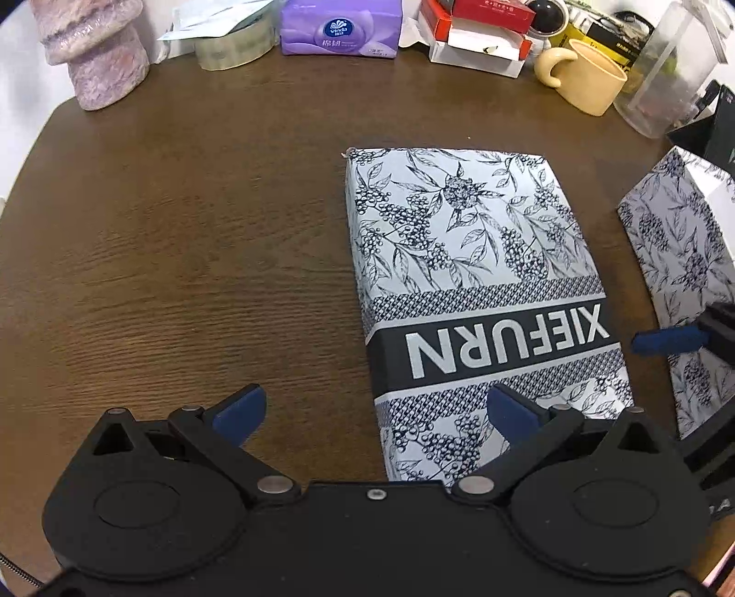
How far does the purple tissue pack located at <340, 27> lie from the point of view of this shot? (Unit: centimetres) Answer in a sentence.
Measured from the camera, the purple tissue pack located at <340, 27> is 26.7 centimetres away.

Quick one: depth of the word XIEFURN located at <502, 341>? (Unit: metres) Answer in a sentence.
From where the picture was taken, the word XIEFURN located at <502, 341> is about 0.171 metres away.

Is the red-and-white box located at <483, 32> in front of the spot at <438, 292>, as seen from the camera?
No.

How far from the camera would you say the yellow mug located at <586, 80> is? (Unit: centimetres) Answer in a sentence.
The yellow mug located at <586, 80> has a depth from the camera of 29.2 centimetres.

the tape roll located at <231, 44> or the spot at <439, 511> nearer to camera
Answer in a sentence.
In this photo, of the tape roll located at <231, 44> and the spot at <439, 511>, the one closer to the camera is the spot at <439, 511>.

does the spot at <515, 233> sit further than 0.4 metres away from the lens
No.

